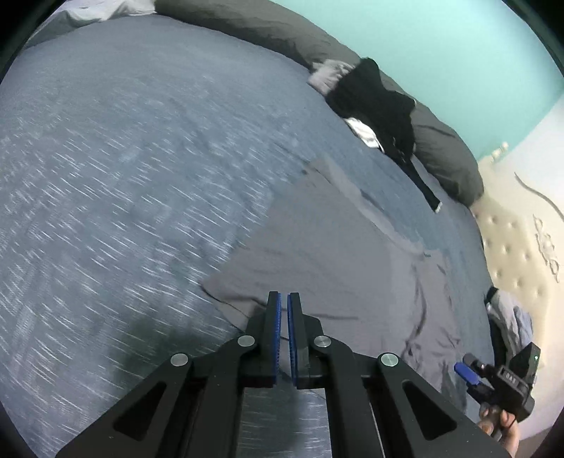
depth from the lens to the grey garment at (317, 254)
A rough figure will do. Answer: 20 cm
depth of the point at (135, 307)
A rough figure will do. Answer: 11 cm
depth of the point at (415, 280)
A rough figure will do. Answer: 29 cm
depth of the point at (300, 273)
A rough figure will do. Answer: 18 cm
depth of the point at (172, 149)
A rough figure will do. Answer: 17 cm
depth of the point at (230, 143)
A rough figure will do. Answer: 21 cm
